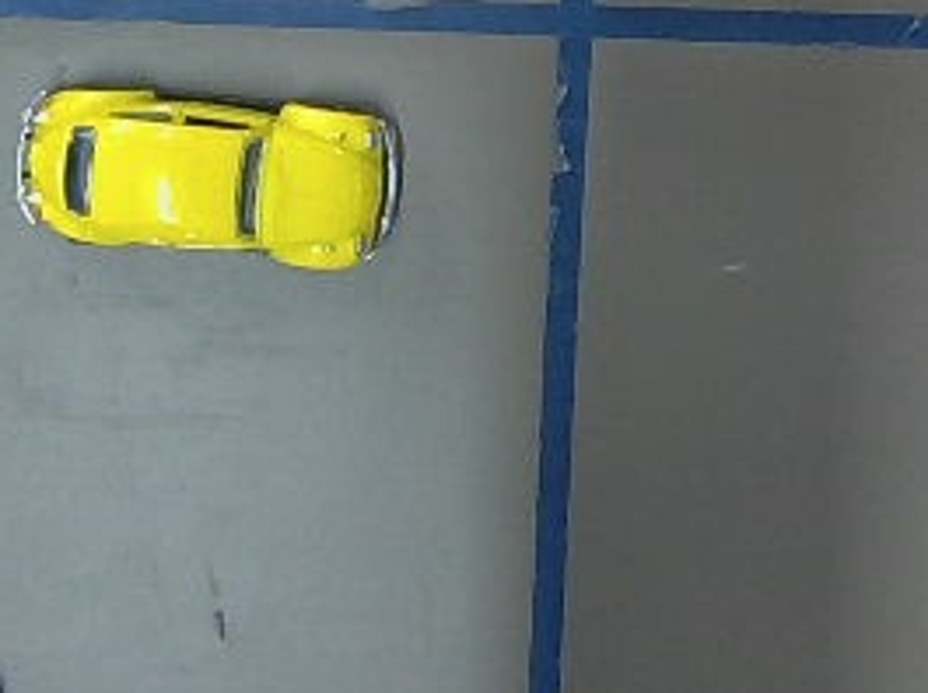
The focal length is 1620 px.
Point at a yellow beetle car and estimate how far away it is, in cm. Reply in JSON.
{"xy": [295, 180], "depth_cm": 46.9}
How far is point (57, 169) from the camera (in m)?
0.47
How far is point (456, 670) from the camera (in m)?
0.51
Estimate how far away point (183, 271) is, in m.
0.51
